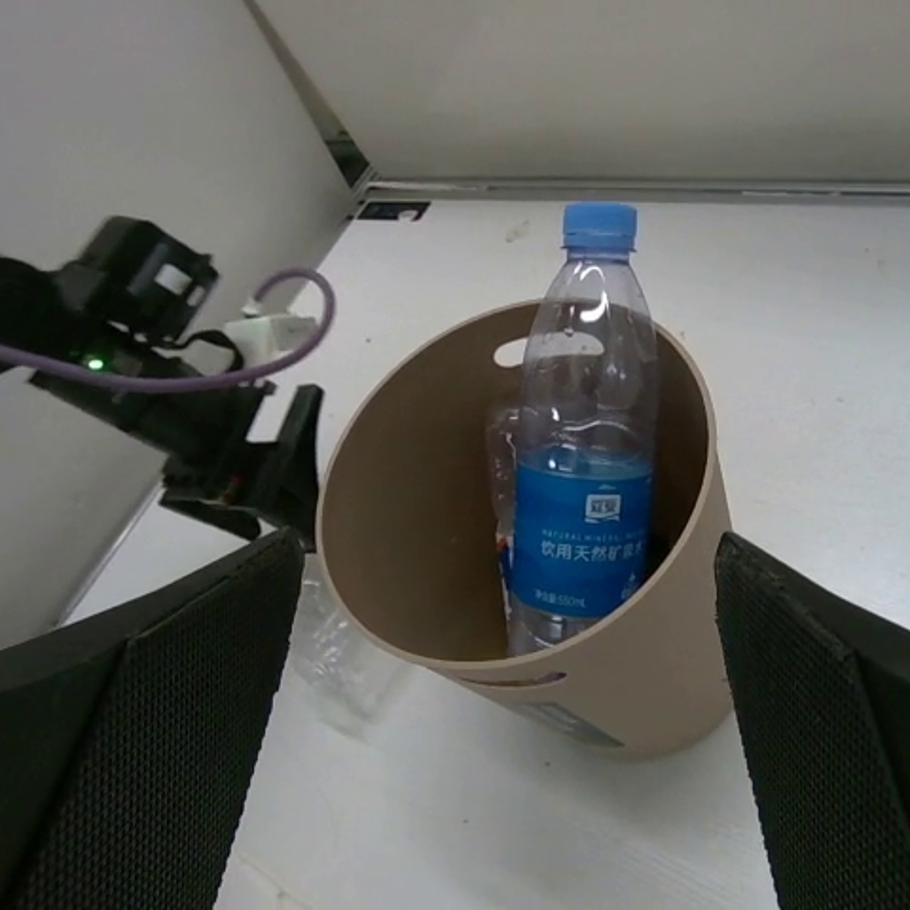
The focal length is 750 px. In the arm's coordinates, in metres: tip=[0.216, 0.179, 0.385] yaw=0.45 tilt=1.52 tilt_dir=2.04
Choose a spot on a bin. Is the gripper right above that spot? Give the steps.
Bin: pixel (636, 687)
Where the gripper would land: (759, 845)
Offset right in the image ≈ -0.027 m
Offset up in the image ≈ 0.044 m
Image right, in the arm's axes = (cos(yaw), sin(yaw)) = (cos(0.45), sin(0.45)) = (0.900, 0.435)
Image up, in the arm's axes = (-sin(yaw), cos(yaw)) = (-0.435, 0.900)
Move = offset right × image right + offset up × image up = -0.027 × (0.900, 0.435) + 0.044 × (-0.435, 0.900) = (-0.043, 0.028) m
Goal = tip + move = (0.216, 0.179) + (-0.043, 0.028) = (0.173, 0.207) m
Distance to move = √((-0.043)² + 0.028²) = 0.051 m
Lined up (within 0.02 m)? 0.051 ≥ 0.02, so no
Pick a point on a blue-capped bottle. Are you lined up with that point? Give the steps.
Blue-capped bottle: pixel (588, 387)
Where the gripper would land: (759, 845)
Offset right in the image ≈ -0.015 m
Offset up in the image ≈ 0.142 m
Image right, in the arm's axes = (cos(yaw), sin(yaw)) = (cos(0.45), sin(0.45)) = (0.900, 0.435)
Image up, in the arm's axes = (-sin(yaw), cos(yaw)) = (-0.435, 0.900)
Move = offset right × image right + offset up × image up = -0.015 × (0.900, 0.435) + 0.142 × (-0.435, 0.900) = (-0.075, 0.121) m
Goal = tip + move = (0.216, 0.179) + (-0.075, 0.121) = (0.141, 0.300) m
Distance to move = √((-0.075)² + 0.121²) = 0.142 m
Lined up (within 0.02 m)? 0.142 ≥ 0.02, so no
